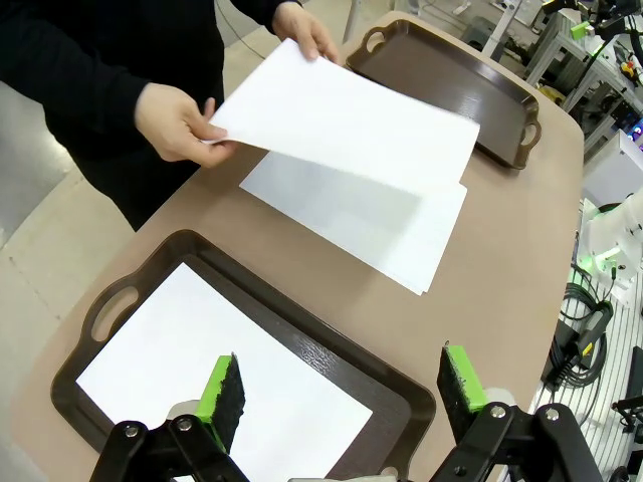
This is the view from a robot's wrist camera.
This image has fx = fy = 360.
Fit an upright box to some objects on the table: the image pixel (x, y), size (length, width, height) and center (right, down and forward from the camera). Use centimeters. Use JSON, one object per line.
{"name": "brown plastic tray", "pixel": [403, 410], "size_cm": [42.0, 29.2, 2.2], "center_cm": [-10.2, 18.9, 36.7]}

